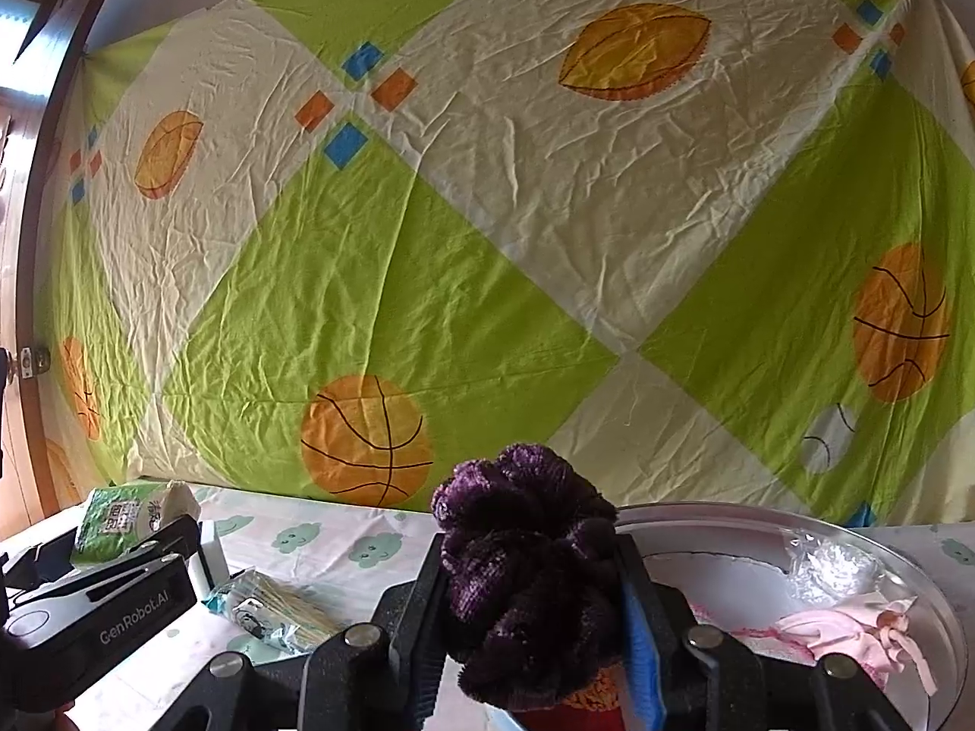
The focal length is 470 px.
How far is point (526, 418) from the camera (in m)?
0.421
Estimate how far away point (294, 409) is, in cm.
43.5
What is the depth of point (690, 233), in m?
0.351
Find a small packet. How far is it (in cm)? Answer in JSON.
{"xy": [252, 600], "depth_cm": 25.4}
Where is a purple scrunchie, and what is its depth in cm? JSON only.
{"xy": [534, 594], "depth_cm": 9.2}
